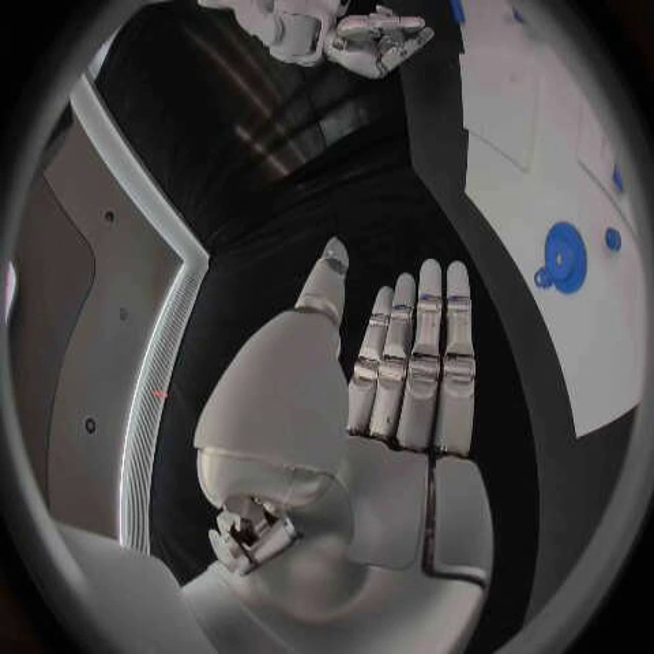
Q: how far away is the surface at (x=267, y=195) from the surface at (x=168, y=379)
Round it.
A: Measured point to point, the surface at (x=168, y=379) and the surface at (x=267, y=195) are 1.5 meters apart.
Q: which one closer to camera, the surface at (x=315, y=146) or the surface at (x=265, y=203)?
A: Of the surface at (x=315, y=146) and the surface at (x=265, y=203), the one in front from the camera's view is the surface at (x=315, y=146).
Q: In three-dimensional space, how far apart are the surface at (x=260, y=210) and the surface at (x=383, y=190)? Round it.
A: distance from the surface at (x=260, y=210) to the surface at (x=383, y=190) is roughly 1.0 meters
Q: Is it the case that the surface at (x=383, y=190) lies farther from the camera than the surface at (x=260, y=210)? Reply YES or NO.
A: NO
Q: camera to the surface at (x=267, y=195) distance pls
Round it.
A: The z-distance from the camera to the surface at (x=267, y=195) is 1.3 meters.
Q: I'm wondering how far the surface at (x=237, y=225) is from the surface at (x=265, y=203). Round it.
A: The straight-line distance between the surface at (x=265, y=203) and the surface at (x=237, y=225) is 0.3 meters.
Q: At what distance from the camera does the surface at (x=237, y=225) appear? Round it.
A: The depth of the surface at (x=237, y=225) is 1.4 meters.
Q: How far back from the lens is the surface at (x=168, y=379)? Round it.
A: In this image, the depth of the surface at (x=168, y=379) is roughly 1.2 meters.
